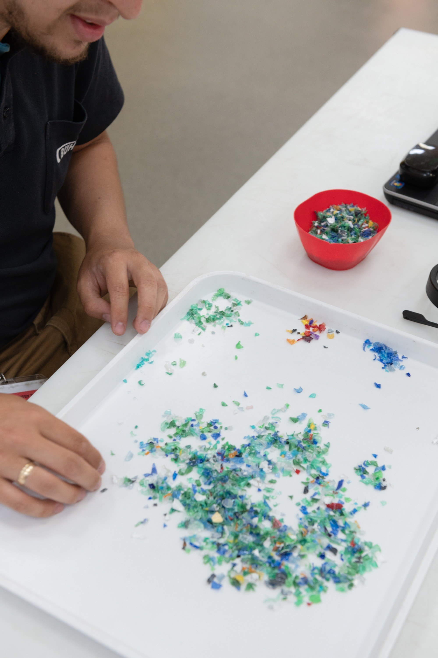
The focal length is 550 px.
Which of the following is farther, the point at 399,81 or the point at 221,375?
the point at 399,81

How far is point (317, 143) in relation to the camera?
119cm

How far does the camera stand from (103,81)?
1.02 meters

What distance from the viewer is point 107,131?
8.93ft

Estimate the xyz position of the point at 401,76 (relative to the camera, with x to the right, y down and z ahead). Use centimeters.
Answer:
(45, -63, 137)

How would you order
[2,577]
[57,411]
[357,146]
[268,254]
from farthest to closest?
1. [357,146]
2. [268,254]
3. [57,411]
4. [2,577]

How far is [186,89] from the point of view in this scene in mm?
2959

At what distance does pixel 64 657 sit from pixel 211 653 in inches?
5.7

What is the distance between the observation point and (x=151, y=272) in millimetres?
842

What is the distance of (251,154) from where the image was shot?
2.58 meters

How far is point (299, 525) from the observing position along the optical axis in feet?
2.03

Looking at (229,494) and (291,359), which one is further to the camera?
(291,359)

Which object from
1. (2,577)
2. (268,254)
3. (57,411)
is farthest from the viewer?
(268,254)

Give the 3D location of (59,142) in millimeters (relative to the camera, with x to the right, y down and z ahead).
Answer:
(-265, -311, 923)

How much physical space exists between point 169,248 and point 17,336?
3.95 ft

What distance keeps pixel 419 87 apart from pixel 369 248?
67cm

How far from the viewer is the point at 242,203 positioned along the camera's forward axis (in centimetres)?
106

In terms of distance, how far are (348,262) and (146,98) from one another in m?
2.36

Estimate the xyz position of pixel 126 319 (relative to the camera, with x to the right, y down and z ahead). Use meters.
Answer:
(-0.14, -0.01, 0.82)

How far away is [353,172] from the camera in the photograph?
1.11 meters

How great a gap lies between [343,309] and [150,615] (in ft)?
1.63

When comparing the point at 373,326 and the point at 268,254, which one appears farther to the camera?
the point at 268,254

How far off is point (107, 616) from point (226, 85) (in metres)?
2.92
